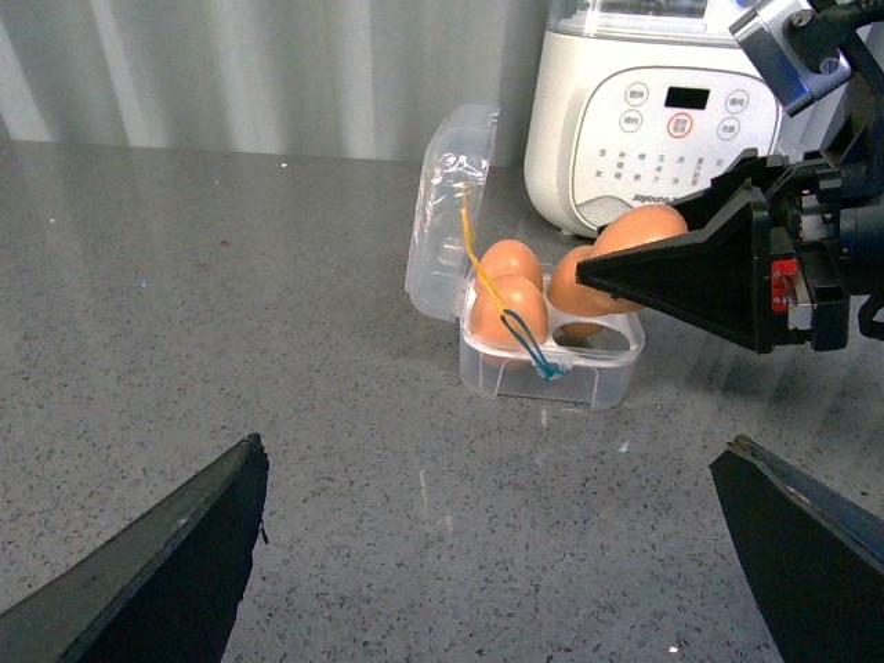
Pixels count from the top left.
Left/right offset of the smooth orange-brown egg at x=507, y=256 with respect to the end effector?
A) 3 centimeters right
B) 3 centimeters left
Answer:
A
Project the fingertip-to-smooth orange-brown egg at x=507, y=256 vector onto the approach axis: how long is it?
A) 23 centimeters
B) 50 centimeters
Answer:
A
